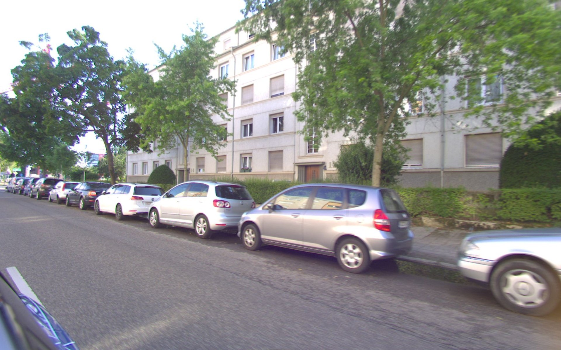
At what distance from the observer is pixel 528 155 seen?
8.92 meters

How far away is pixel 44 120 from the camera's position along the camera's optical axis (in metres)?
23.7

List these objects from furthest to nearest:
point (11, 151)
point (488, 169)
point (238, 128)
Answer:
point (11, 151)
point (238, 128)
point (488, 169)

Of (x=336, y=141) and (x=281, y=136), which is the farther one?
(x=281, y=136)

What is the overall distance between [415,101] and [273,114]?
1412 centimetres

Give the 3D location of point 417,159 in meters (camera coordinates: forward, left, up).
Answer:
(16.70, -8.10, 0.80)

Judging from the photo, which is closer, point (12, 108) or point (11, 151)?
point (12, 108)

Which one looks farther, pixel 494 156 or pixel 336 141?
pixel 336 141

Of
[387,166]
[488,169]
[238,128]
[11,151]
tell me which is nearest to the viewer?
[387,166]

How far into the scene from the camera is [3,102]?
19612mm

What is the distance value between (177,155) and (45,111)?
13.8 metres

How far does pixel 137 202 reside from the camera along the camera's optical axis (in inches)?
429

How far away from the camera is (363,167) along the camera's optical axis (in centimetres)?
1322

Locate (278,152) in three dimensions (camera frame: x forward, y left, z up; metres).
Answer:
(23.80, -0.16, 1.70)

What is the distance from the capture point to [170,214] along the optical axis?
892 centimetres

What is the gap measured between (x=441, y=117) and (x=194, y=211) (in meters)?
14.2

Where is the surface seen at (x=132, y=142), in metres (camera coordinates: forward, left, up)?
(30.11, 14.84, 3.21)

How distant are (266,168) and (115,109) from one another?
14.4m

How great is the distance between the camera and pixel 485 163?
14.5 metres

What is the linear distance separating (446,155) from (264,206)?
522 inches

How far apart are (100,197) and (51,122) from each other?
11391mm

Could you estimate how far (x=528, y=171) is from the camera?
8.89 meters

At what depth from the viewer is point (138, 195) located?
10980mm
